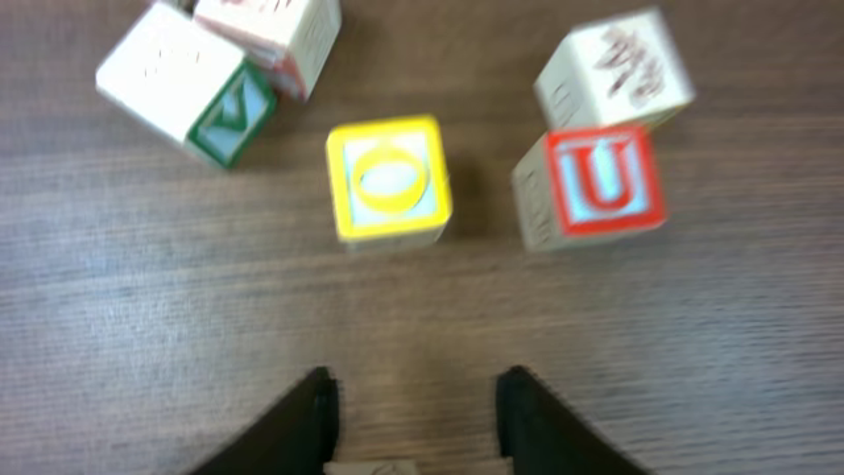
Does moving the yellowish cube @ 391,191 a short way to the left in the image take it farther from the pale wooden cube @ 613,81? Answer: yes
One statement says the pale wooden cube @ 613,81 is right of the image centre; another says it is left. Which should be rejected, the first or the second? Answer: the second
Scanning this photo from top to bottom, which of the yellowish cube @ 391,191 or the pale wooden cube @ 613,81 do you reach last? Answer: the yellowish cube
